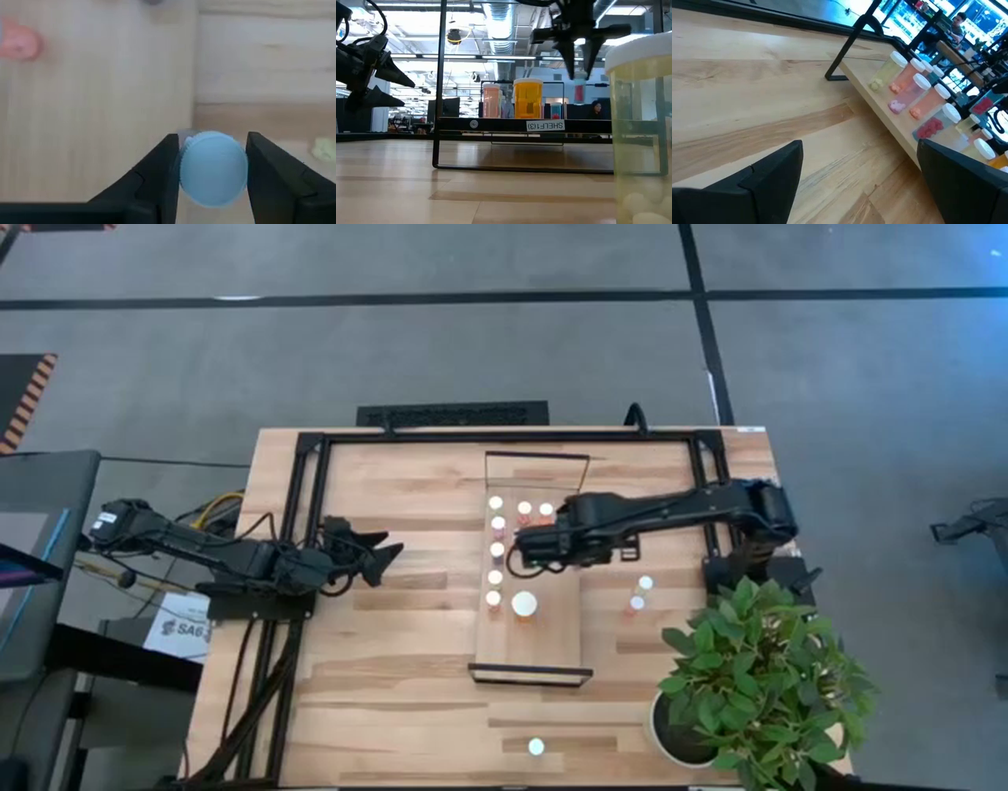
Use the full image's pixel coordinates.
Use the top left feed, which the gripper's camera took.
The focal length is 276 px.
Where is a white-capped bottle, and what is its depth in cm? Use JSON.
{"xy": [213, 168], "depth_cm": 9.9}
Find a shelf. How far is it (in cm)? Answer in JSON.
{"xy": [73, 89], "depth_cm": 20.4}
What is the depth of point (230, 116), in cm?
25.7
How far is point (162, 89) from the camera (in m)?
0.21
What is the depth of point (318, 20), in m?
0.26
